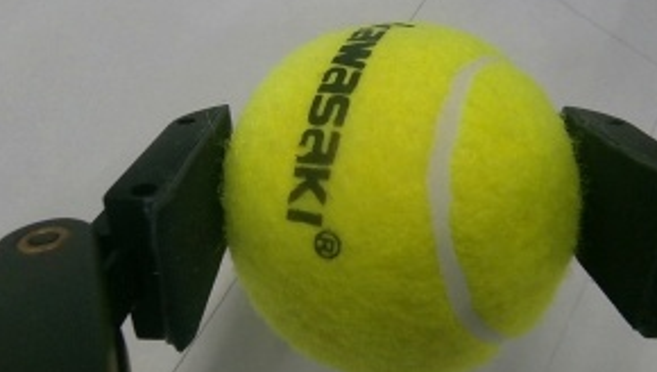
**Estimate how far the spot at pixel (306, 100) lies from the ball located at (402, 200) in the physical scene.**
2.4 centimeters

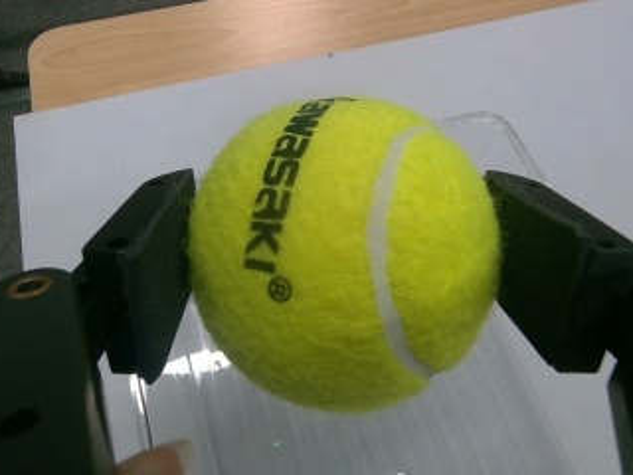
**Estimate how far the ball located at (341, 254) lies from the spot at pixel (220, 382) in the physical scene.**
14.3 centimeters

